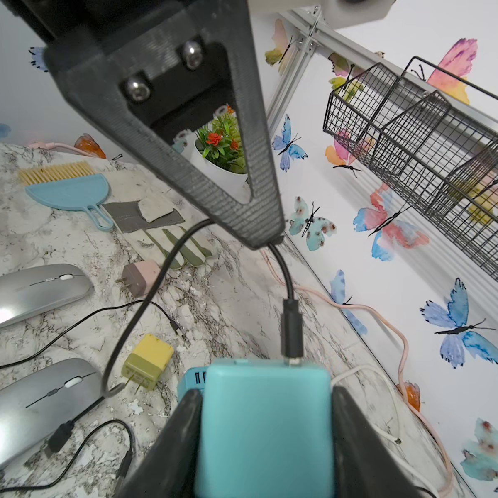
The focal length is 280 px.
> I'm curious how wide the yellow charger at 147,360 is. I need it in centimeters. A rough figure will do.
4 cm.
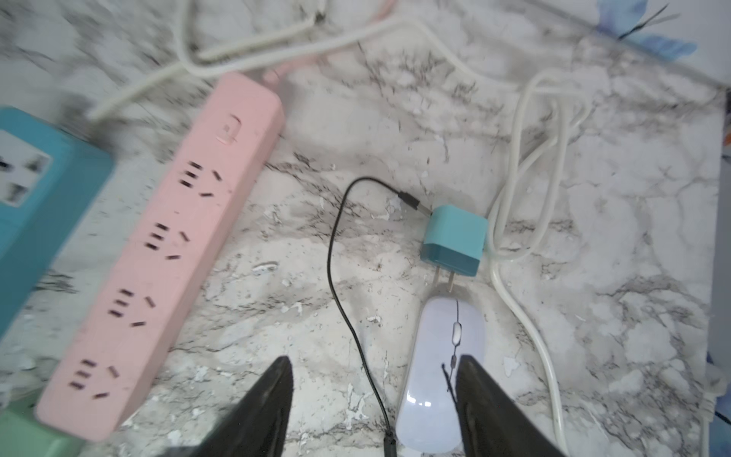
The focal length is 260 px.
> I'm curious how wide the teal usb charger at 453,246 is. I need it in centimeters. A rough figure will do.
4 cm.
